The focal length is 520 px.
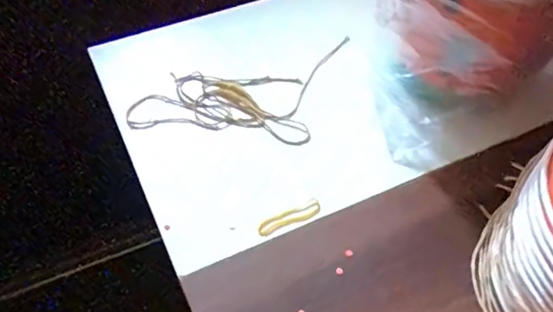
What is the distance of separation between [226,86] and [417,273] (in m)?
0.251

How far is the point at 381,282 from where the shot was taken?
37.2 cm

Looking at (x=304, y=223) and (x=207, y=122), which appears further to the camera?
(x=207, y=122)

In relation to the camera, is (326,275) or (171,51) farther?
(171,51)

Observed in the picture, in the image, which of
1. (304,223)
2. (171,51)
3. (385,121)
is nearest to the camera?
(304,223)

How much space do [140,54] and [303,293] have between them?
339 mm

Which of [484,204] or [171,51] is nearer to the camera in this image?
[484,204]

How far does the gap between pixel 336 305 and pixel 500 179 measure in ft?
0.565

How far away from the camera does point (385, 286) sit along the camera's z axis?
0.370 meters

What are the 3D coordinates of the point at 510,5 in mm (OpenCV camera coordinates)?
(160, -103, 355)

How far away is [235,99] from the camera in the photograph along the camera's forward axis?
19.29 inches

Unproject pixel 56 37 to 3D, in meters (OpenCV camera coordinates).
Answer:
(-0.189, -0.102, 0.444)

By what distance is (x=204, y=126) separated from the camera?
0.474 meters

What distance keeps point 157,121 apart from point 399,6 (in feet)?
0.770

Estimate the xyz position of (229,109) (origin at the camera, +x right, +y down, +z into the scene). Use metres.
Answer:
(-0.044, -0.043, 0.483)

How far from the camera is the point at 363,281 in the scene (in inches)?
14.67

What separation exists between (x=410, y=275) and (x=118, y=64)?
14.89 inches

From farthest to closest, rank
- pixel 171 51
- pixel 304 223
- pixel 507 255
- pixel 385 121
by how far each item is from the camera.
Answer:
pixel 171 51 → pixel 385 121 → pixel 304 223 → pixel 507 255

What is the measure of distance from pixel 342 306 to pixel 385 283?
3.6 cm

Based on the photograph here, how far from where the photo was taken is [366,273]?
376 mm

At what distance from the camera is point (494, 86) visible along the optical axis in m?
0.386

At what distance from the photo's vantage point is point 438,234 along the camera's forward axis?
1.298 feet

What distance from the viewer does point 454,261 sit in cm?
38.3
